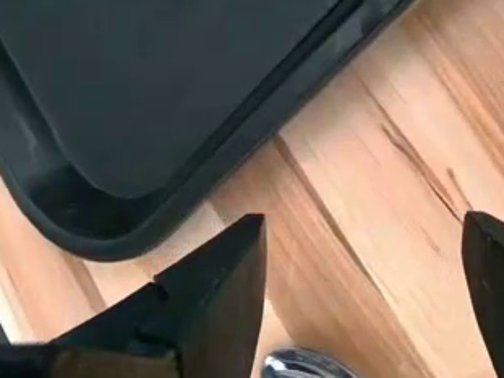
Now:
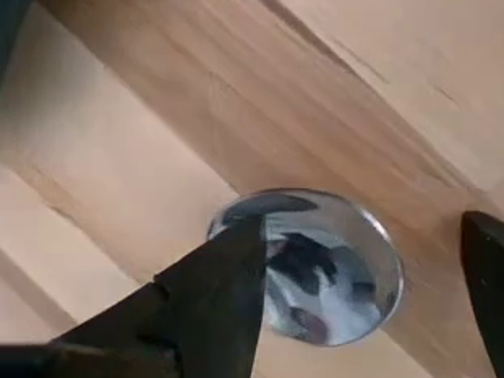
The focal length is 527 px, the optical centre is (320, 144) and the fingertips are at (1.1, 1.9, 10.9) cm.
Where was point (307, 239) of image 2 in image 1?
out of view
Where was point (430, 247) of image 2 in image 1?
out of view
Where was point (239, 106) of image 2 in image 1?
[304, 284]
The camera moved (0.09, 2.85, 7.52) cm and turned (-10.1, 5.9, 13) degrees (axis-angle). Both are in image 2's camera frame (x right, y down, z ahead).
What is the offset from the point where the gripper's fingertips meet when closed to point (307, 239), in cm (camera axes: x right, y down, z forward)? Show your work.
Match in image 1: out of view, so can't triangulate
Depth ≈ 11.7 cm
Right of the camera = (x − centre x) × depth ÷ focal length = (307 − 320) × 11.7 ÷ 527 = -0.3 cm
Down from the camera = (y − centre y) × depth ÷ focal length = (239 − 144) × 11.7 ÷ 527 = 2.1 cm
Offset = (right, down, depth) − fingertips = (-0.3, 2.1, 11.7) − (1.1, 1.9, 10.9) = (-1.4, 0.2, 0.8) cm
If I closed now, would that point be between the fingertips? maybe
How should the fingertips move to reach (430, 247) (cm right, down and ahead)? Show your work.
Match in image 1: out of view, so can't triangulate
Depth ≈ 11.8 cm
Right of the camera = (x − centre x) × depth ÷ focal length = (430 − 320) × 11.8 ÷ 527 = 2.5 cm
Down from the camera = (y − centre y) × depth ÷ focal length = (247 − 144) × 11.8 ÷ 527 = 2.3 cm
Offset = (right, down, depth) − fingertips = (2.5, 2.3, 11.8) − (1.1, 1.9, 10.9) = (1.4, 0.4, 0.9) cm
If I closed now, would that point be between the fingertips? maybe
